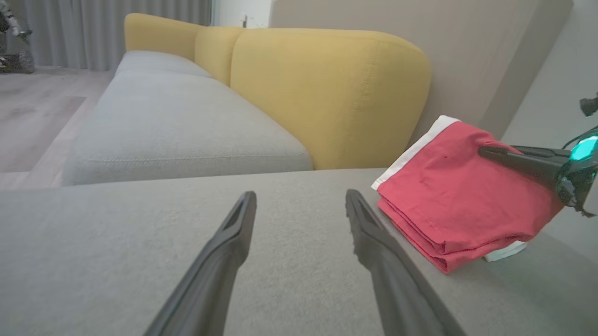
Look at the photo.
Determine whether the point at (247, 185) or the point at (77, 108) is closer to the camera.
point at (247, 185)
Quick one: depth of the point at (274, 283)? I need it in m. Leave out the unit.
0.20
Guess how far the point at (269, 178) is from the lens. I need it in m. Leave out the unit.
0.39
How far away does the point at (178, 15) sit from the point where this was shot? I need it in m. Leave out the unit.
2.77
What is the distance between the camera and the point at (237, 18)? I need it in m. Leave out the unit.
2.12
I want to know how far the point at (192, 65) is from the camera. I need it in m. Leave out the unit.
1.73
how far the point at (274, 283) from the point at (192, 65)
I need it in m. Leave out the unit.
1.97
